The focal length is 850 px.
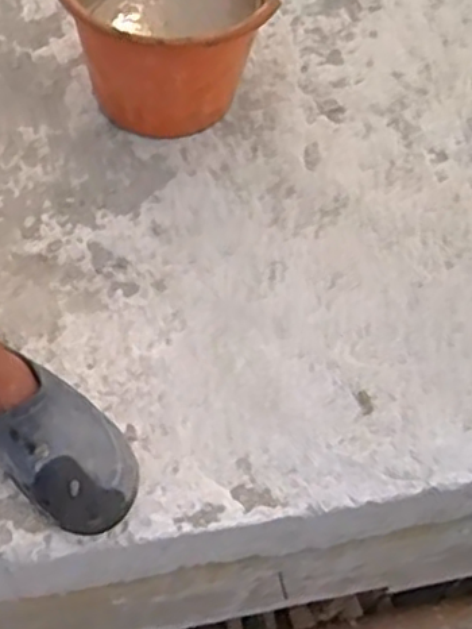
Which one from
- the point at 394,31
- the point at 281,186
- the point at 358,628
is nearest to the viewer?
the point at 281,186

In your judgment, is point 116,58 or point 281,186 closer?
point 116,58

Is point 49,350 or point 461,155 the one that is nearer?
point 49,350

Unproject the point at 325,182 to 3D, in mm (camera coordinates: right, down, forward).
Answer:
(110, -165, 1084)

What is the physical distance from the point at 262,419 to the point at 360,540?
0.196 m

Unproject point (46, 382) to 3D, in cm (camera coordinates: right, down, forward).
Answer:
(-19.4, 7.0, 85.5)

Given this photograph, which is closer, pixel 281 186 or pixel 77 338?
pixel 77 338

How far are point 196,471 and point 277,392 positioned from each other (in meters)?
0.126

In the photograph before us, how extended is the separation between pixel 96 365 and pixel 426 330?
0.373m

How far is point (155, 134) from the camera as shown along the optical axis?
1.067 metres

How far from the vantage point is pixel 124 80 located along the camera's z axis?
0.974m

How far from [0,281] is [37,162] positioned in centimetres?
18.0

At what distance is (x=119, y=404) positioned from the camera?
910 millimetres

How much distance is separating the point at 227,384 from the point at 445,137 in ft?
1.526

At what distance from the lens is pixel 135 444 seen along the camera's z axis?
35.01 inches

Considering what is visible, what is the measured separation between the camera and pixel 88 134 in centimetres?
108.8

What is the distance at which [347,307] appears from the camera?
992mm

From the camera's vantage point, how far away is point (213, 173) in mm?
1074

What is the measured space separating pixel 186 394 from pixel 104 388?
89mm

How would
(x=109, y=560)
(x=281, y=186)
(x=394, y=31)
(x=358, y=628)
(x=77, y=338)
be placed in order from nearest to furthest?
(x=109, y=560) < (x=77, y=338) < (x=281, y=186) < (x=394, y=31) < (x=358, y=628)

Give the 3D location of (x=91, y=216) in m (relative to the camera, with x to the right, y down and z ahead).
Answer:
(-0.178, -0.119, 1.025)

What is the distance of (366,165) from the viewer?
110.5 cm

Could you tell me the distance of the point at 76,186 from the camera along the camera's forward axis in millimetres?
1043
